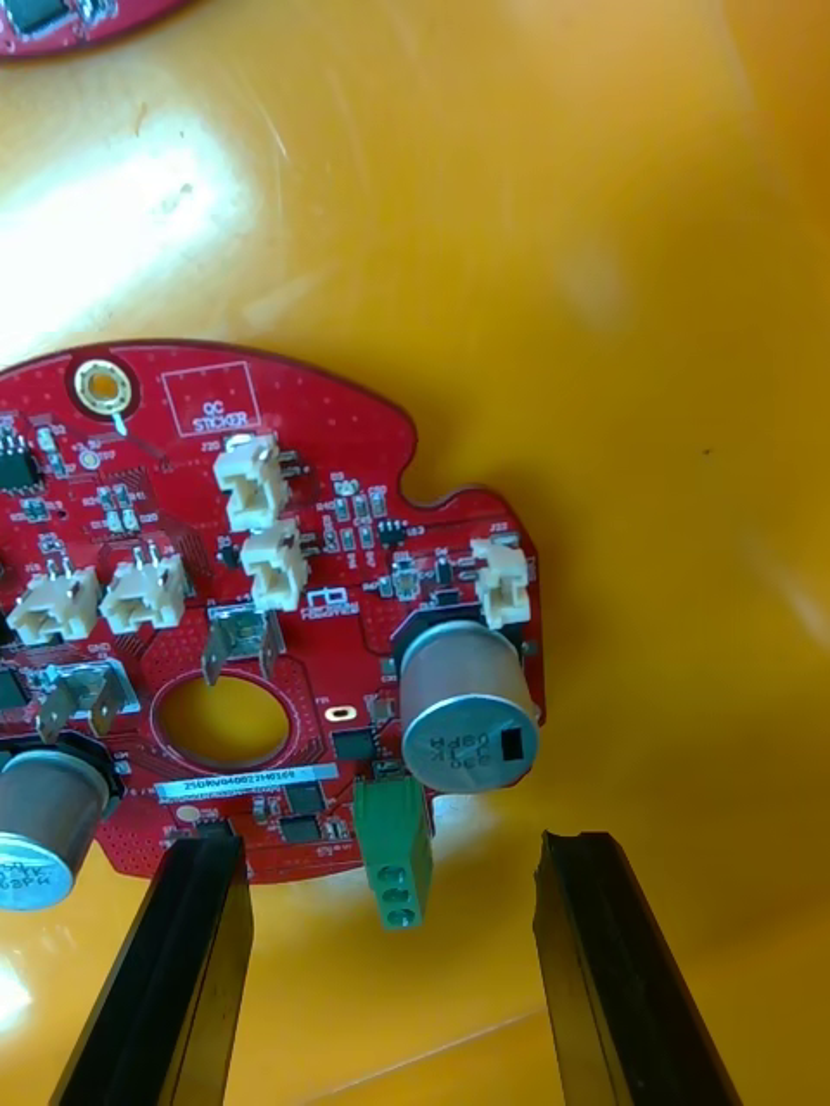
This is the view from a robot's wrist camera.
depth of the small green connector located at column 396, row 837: 9.6 cm
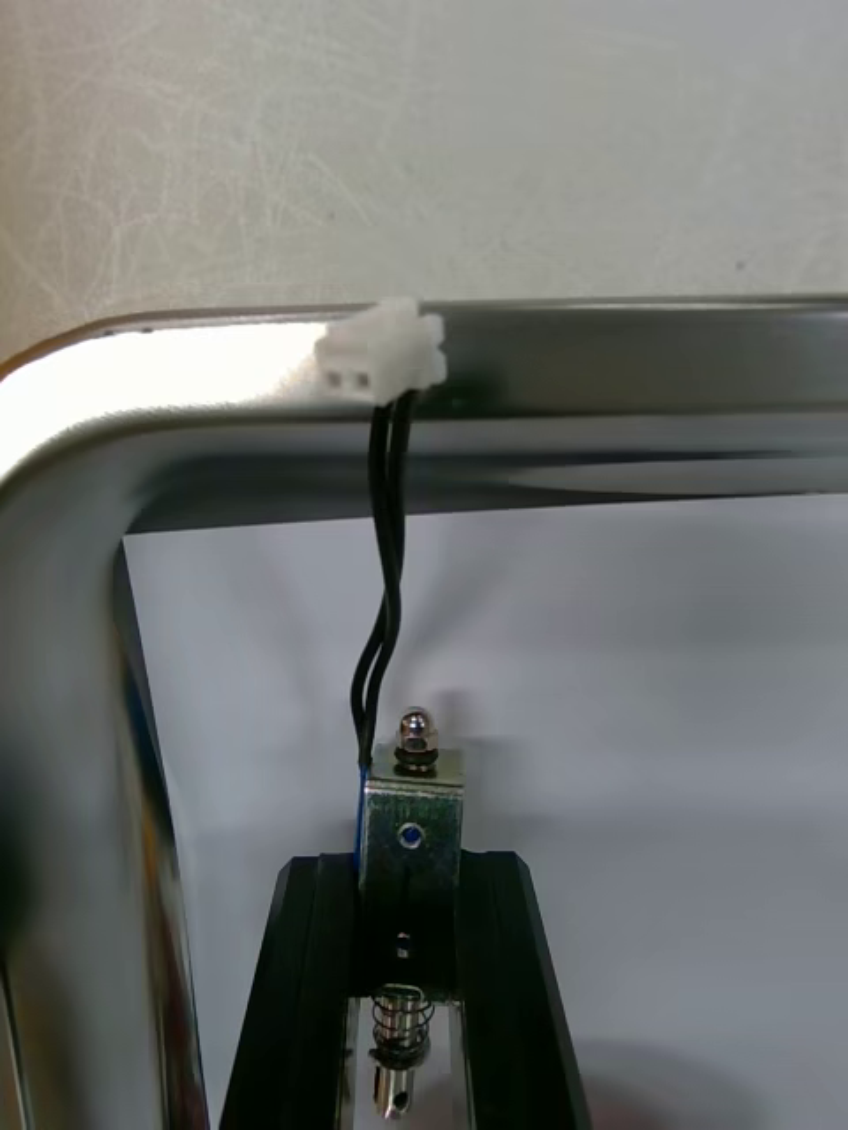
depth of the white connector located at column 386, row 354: 7.0 cm
